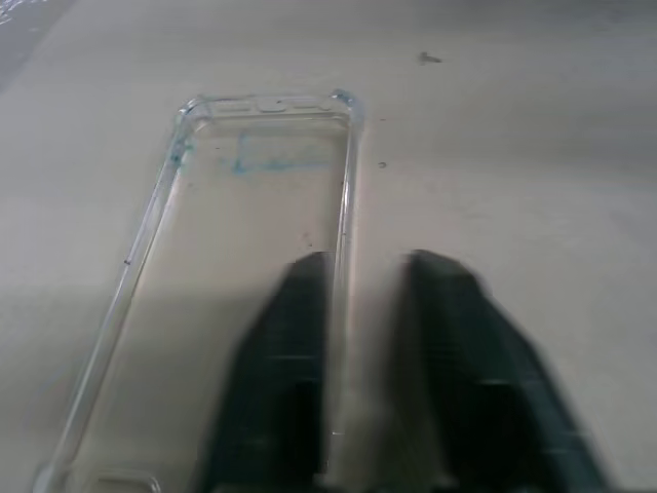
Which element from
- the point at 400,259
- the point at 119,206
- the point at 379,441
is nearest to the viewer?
the point at 379,441

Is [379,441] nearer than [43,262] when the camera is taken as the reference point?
Yes

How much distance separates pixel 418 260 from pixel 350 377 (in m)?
0.033

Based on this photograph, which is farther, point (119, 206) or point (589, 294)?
point (119, 206)

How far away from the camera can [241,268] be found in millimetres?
120

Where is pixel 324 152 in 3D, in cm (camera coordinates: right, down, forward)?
(-0.1, -3.0, 12.7)

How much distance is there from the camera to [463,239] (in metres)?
0.105

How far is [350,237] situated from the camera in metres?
0.111

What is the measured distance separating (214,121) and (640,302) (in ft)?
0.445

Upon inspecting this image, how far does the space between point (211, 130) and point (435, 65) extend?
0.265 ft

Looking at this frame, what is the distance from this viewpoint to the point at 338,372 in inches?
3.69

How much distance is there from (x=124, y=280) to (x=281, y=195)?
51mm

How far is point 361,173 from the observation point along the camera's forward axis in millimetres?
120

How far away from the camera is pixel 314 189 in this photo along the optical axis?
12.2 cm

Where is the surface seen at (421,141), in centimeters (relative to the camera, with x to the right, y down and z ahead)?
(2.9, -3.3, 12.4)

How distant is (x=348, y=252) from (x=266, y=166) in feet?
0.139

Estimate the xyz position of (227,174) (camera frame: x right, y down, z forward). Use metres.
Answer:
(-0.033, -0.024, 0.132)

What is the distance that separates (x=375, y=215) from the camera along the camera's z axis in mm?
113

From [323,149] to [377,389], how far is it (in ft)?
0.243

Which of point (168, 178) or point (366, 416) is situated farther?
point (168, 178)

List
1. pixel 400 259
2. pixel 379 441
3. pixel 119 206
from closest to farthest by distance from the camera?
pixel 379 441 → pixel 400 259 → pixel 119 206

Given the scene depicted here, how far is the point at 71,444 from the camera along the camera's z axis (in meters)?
0.096

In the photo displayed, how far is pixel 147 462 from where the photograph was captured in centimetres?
9.0
